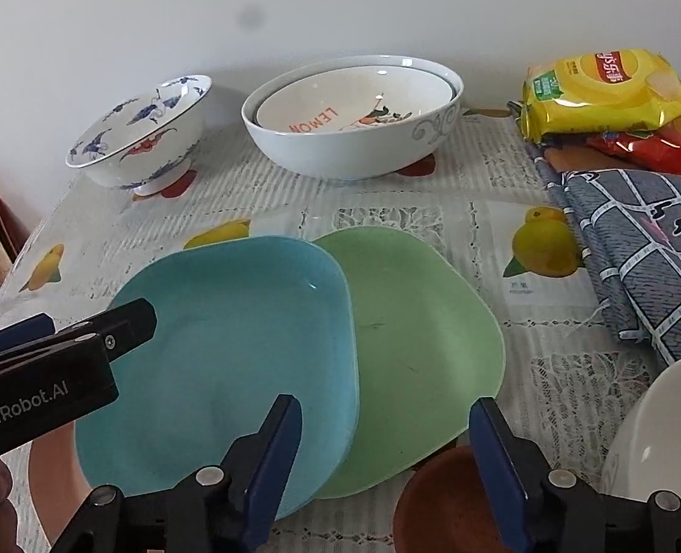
Query: The spot at pixel column 341, row 118 — depth, in cm? Tell me briefly.
Result: The depth is 37.6 cm.
Query: Is the gap between the camera and the spot at pixel column 167, row 118 smaller than 60 cm?
Result: yes
Query: If I'm looking through this camera, how far away is the spot at pixel column 193, row 461, in cm? Tell me briefly.
Result: Its depth is about 15.3 cm.
